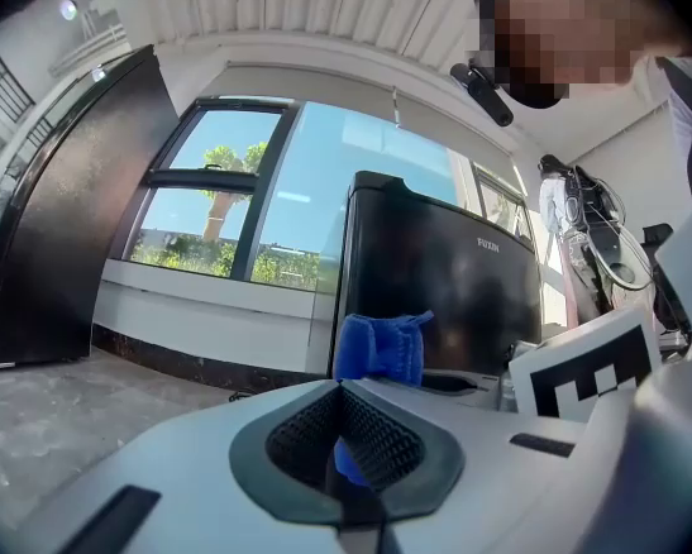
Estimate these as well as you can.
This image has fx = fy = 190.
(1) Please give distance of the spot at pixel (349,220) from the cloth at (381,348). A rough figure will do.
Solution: Looks like 0.16 m.
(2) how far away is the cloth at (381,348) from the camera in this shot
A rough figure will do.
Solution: Estimated at 0.15 m.
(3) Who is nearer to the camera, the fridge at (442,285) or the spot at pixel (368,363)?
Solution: Looks like the spot at pixel (368,363).
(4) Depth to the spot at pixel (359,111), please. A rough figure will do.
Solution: I'd estimate 1.31 m.
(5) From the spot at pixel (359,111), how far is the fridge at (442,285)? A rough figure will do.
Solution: About 1.75 m, straight-line.
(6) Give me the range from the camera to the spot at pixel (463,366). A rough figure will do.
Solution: The camera is 0.21 m from the spot at pixel (463,366).
